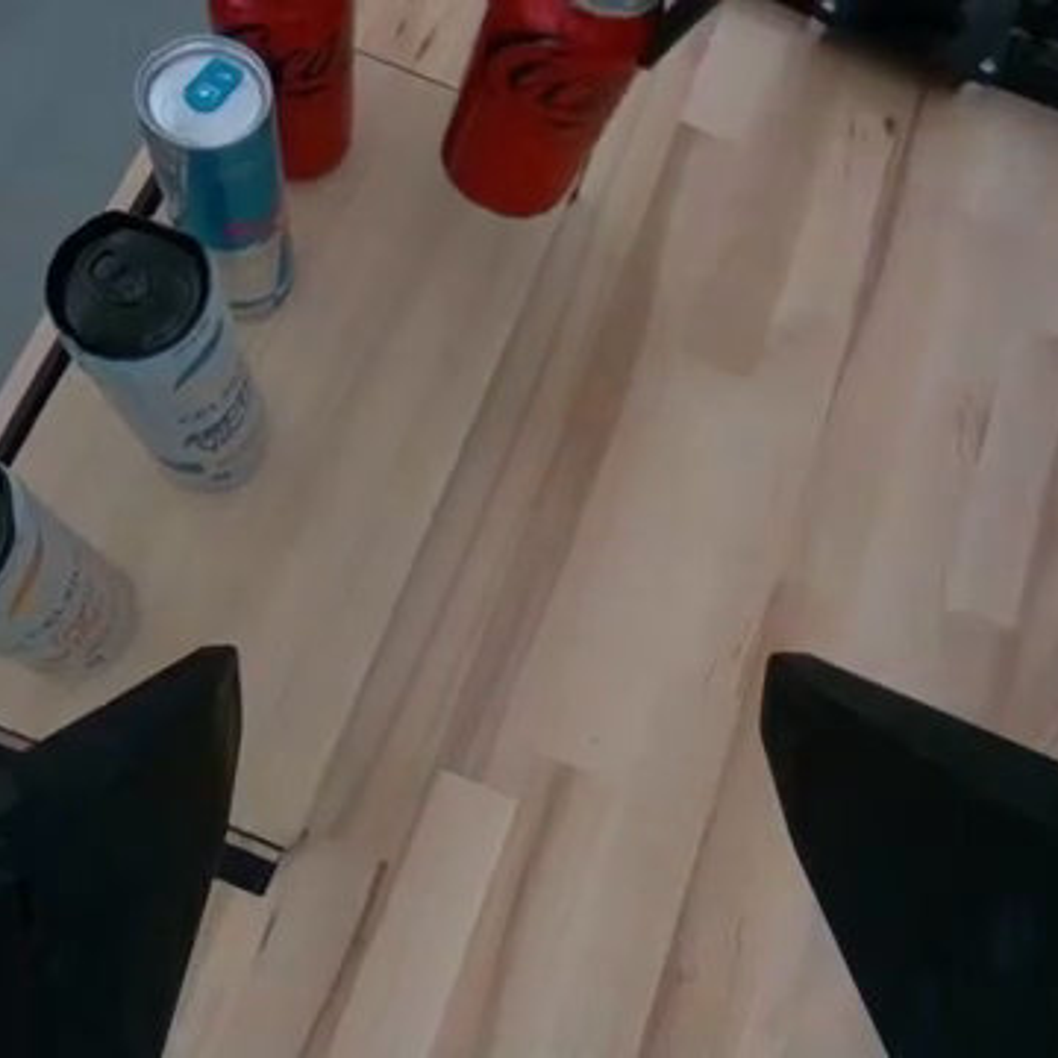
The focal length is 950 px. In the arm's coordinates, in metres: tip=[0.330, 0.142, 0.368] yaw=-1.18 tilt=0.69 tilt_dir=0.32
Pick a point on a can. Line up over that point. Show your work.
Can: at (204, 86)
Where the gripper would land: (423, 836)
Error right in the picture: about -0.092 m
Error up in the picture: about 0.267 m
Picture right, in the arm's axes = (cos(yaw), sin(yaw)) = (cos(-1.18), sin(-1.18)) = (0.381, -0.925)
Picture up, in the arm's axes = (-sin(yaw), cos(yaw)) = (0.925, 0.381)
Move = error right * picture right + error up * picture up = -0.092 * (0.381, -0.925) + 0.267 * (0.925, 0.381) = (0.212, 0.187) m
Target = tip + move = (0.330, 0.142) + (0.212, 0.187) = (0.542, 0.329) m
Distance to move = sqrt(0.212^2 + 0.187^2) = 0.283 m
Already lined up (within 0.02 m)? 0.283 >= 0.02, so no
